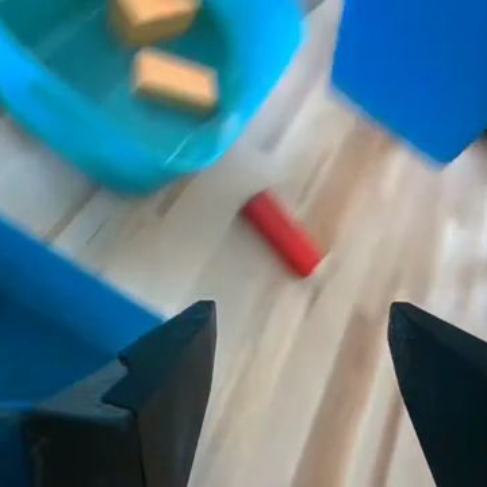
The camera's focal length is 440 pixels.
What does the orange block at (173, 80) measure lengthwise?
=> 6.4 cm.
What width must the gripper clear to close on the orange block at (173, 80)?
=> 3.7 cm.
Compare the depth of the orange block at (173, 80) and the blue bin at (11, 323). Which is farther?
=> The orange block.
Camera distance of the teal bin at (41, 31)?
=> 28.2 cm.
